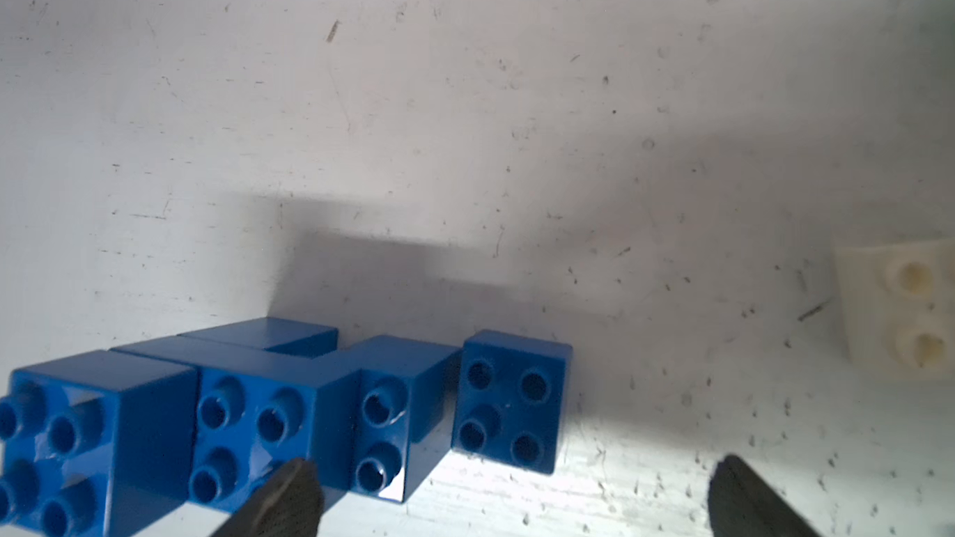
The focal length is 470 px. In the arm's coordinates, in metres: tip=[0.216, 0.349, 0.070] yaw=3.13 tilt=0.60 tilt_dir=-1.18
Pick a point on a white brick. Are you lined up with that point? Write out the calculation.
White brick: pixel (931, 306)
Spot straight below the gripper: (554, 416)
Offset right in the picture ≈ 0.094 m
Offset up in the picture ≈ 0.032 m
Picture right, in the arm's axes = (cos(yaw), sin(yaw)) = (cos(3.13), sin(3.13)) = (-1.000, 0.012)
Picture up, in the arm's axes = (-sin(yaw), cos(yaw)) = (-0.012, -1.000)
Move = offset right × picture right + offset up × picture up = 0.094 × (-1.000, 0.012) + 0.032 × (-0.012, -1.000) = (-0.094, -0.031) m
Target = tip + move = (0.216, 0.349) + (-0.094, -0.031) = (0.122, 0.318) m
Distance to move = √((-0.094)² + (-0.031)²) = 0.099 m
Lined up (within 0.02 m)? 0.099 ≥ 0.02, so no
